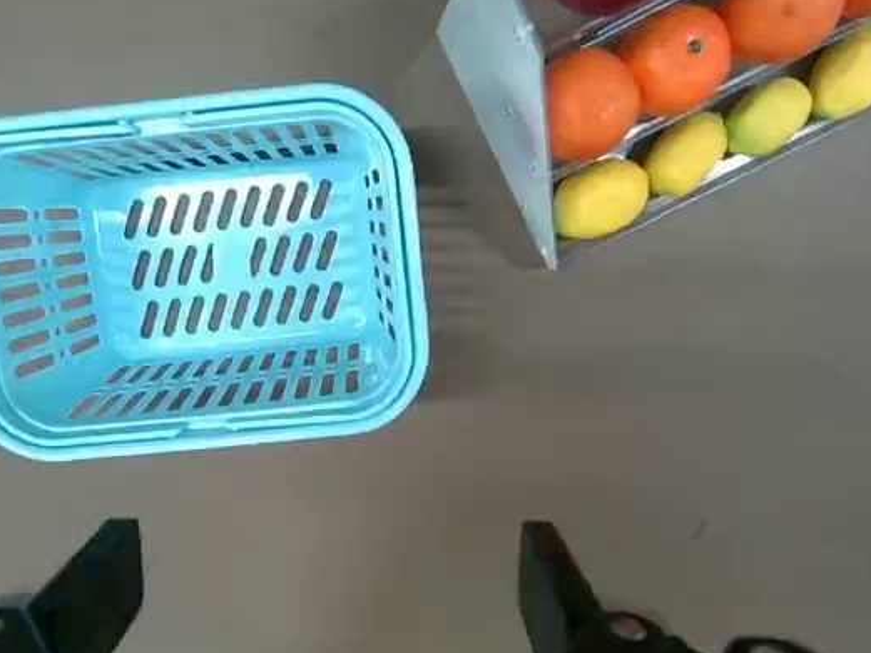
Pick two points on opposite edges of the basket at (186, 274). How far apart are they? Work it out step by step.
Physical size ≈ 23.1 cm
Opposite edges: (159, 102), (194, 448)
Apparent size = √((194 - 159)² + (448 - 102)²) = 348 px
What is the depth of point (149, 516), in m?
0.64
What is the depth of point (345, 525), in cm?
64.3
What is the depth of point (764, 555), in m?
0.65
